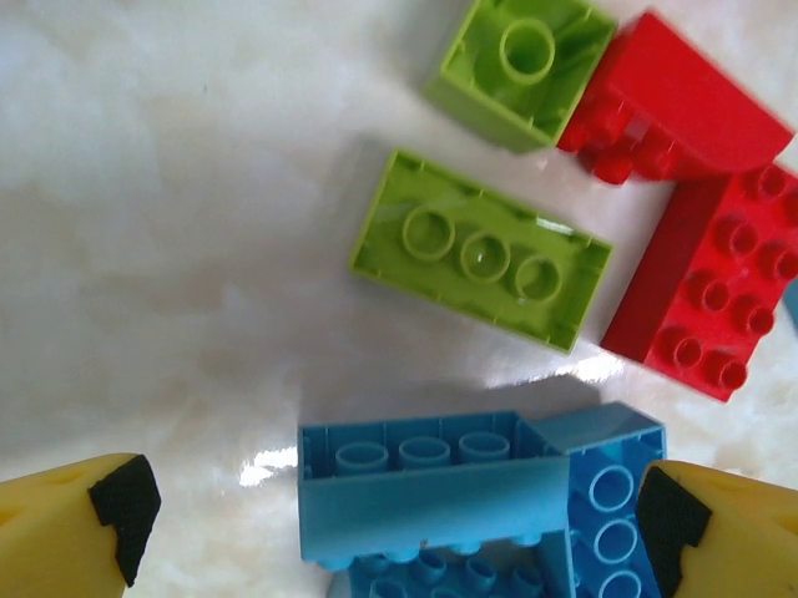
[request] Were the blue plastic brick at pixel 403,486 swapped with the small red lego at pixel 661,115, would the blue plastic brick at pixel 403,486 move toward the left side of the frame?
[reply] no
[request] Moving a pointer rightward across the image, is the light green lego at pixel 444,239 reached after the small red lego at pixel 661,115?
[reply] no
